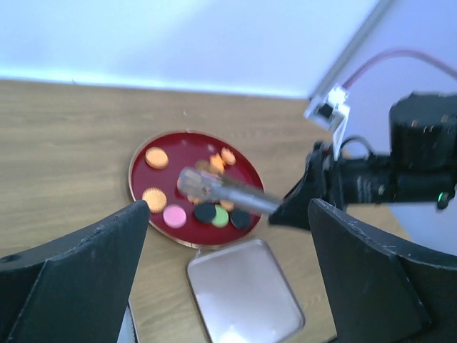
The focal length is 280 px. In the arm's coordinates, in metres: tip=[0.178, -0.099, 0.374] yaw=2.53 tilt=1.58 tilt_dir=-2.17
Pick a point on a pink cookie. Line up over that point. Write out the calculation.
Pink cookie: pixel (175, 217)
Where the gripper would land: (143, 334)
Error right in the image ≈ 0.020 m
Error up in the image ≈ 0.201 m
Image right, in the arm's axes = (cos(yaw), sin(yaw)) = (cos(2.53), sin(2.53)) = (-0.819, 0.574)
Image up, in the arm's axes = (-sin(yaw), cos(yaw)) = (-0.574, -0.819)
Move = error right × image right + error up × image up = 0.020 × (-0.819, 0.574) + 0.201 × (-0.574, -0.819) = (-0.132, -0.153) m
Goal = tip + move = (0.178, -0.099) + (-0.132, -0.153) = (0.046, -0.252) m
Length of the move = √((-0.132)² + (-0.153)²) = 0.202 m
Lined up before moving (within 0.02 m)? 0.202 ≥ 0.02, so no
